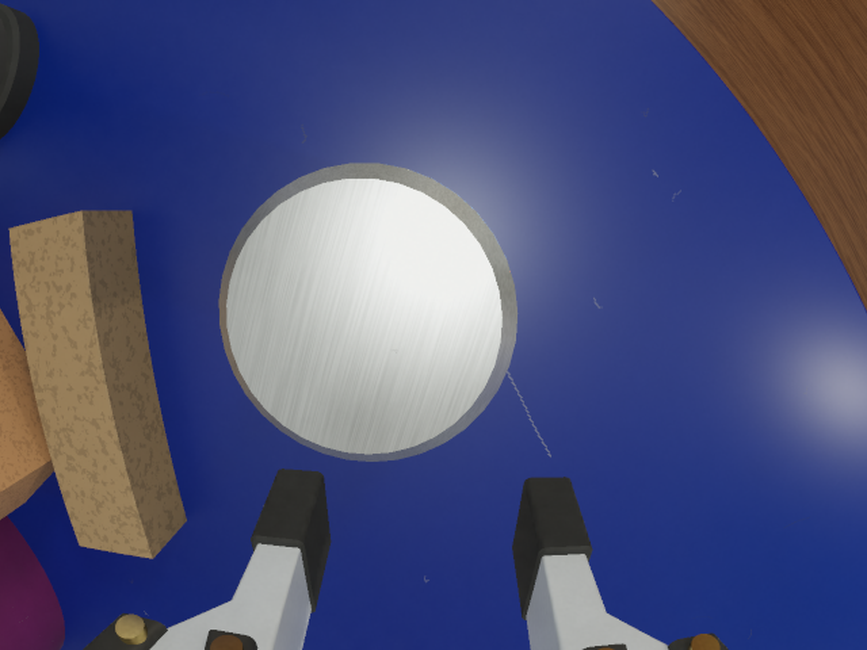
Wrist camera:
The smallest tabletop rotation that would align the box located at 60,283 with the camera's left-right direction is 86°.
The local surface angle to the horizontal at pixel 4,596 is 87°.
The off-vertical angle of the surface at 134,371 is 0°.
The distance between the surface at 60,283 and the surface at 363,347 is 0.168 m.
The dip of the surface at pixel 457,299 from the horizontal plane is 0°.
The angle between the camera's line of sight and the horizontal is 79°.
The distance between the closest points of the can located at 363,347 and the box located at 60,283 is 0.096 m.
